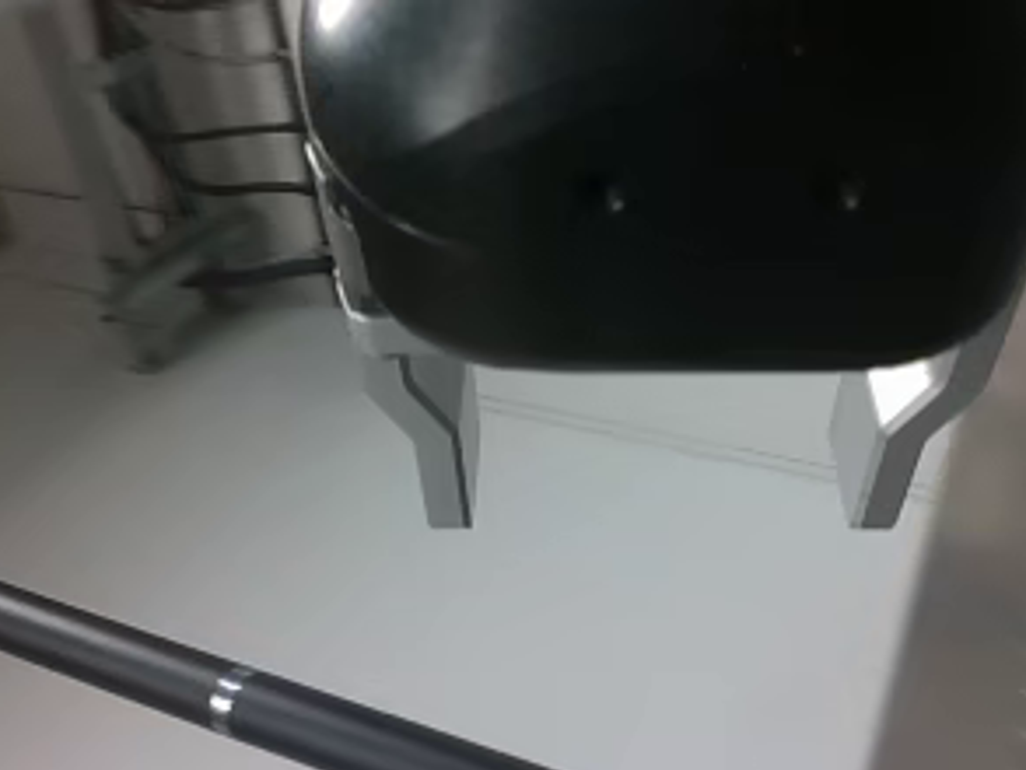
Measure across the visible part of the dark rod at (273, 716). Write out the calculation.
Real span ≈ 2.8 cm
Edge pixels: (263, 747), (286, 681)
Apparent span = √((286 − 263)² + (747 − 681)²) = 70 px
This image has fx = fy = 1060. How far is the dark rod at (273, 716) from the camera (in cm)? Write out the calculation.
Depth = focal length × real span / apparent span = 1060 × 2.8 / 70 = 42.4 cm
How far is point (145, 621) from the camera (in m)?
1.412
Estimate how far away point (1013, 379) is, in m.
0.575
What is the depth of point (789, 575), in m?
1.457
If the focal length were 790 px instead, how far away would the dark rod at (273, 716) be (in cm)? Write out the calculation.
Depth = focal length × real span / apparent span = 790 × 2.8 / 70 = 31.6 cm
